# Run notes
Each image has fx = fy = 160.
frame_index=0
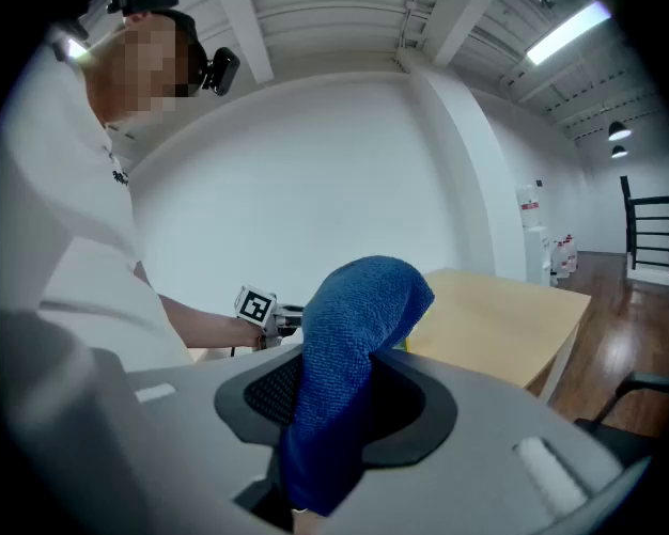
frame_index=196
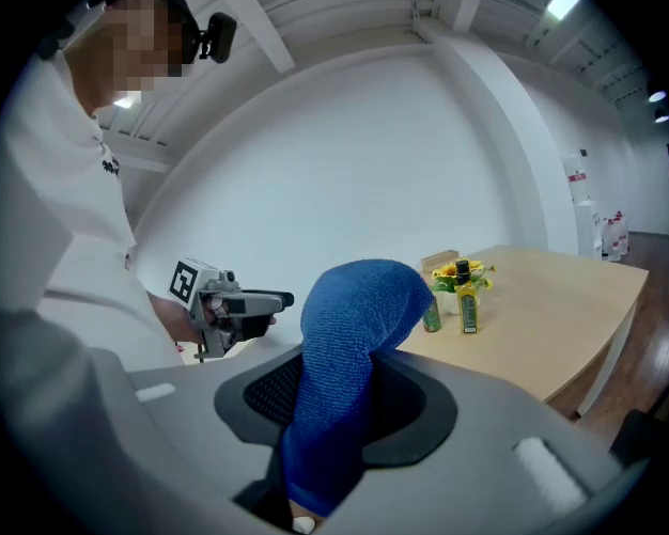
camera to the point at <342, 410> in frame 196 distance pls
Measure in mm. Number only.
73
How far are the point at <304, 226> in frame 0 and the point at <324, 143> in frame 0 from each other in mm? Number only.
660
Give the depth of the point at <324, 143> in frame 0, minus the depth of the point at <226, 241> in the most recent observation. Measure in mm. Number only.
-268
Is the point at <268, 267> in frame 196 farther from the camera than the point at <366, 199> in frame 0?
Yes
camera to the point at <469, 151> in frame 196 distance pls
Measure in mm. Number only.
804
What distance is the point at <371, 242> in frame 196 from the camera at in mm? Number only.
1067
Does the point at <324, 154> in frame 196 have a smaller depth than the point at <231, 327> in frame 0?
No
